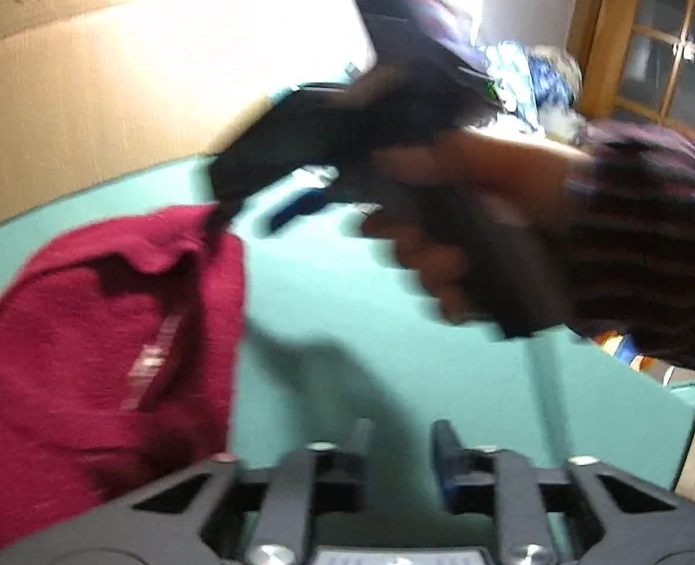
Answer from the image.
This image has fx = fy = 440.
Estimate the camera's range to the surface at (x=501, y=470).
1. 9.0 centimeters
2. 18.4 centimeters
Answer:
1. 9.0 centimeters
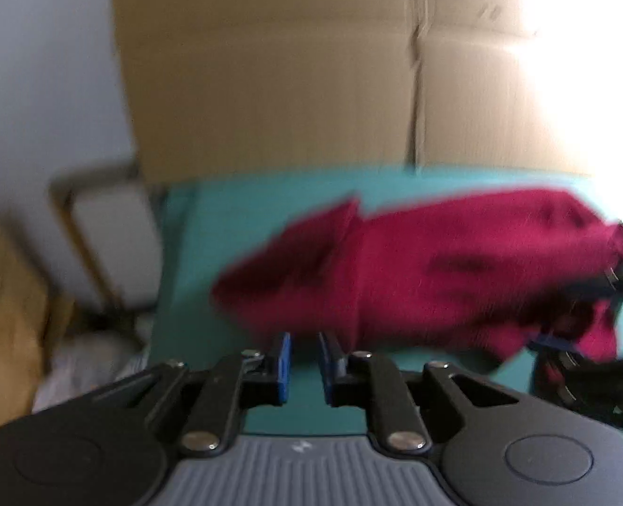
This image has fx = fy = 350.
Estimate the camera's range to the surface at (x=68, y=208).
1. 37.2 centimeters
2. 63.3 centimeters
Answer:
2. 63.3 centimeters
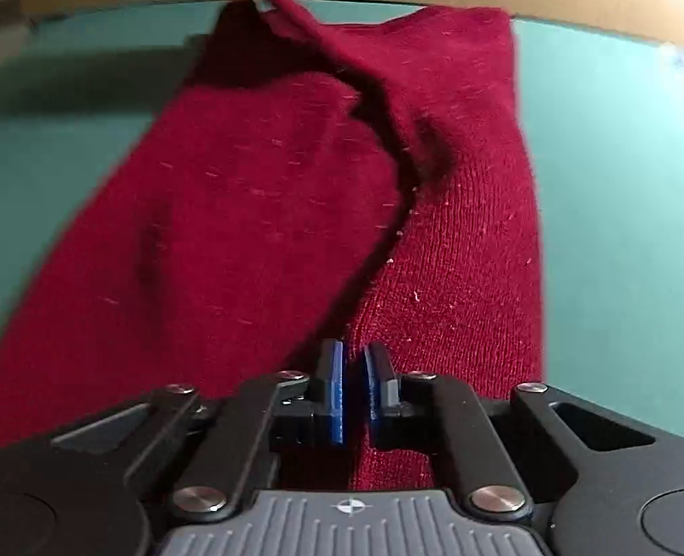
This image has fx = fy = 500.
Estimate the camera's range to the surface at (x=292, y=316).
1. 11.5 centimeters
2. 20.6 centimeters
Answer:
2. 20.6 centimeters
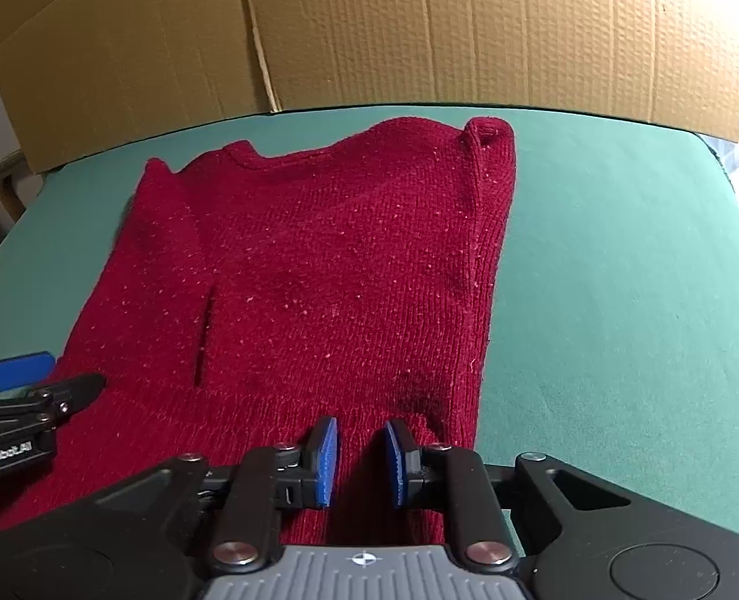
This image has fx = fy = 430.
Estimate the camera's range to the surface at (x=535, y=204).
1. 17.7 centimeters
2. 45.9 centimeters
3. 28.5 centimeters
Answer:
3. 28.5 centimeters
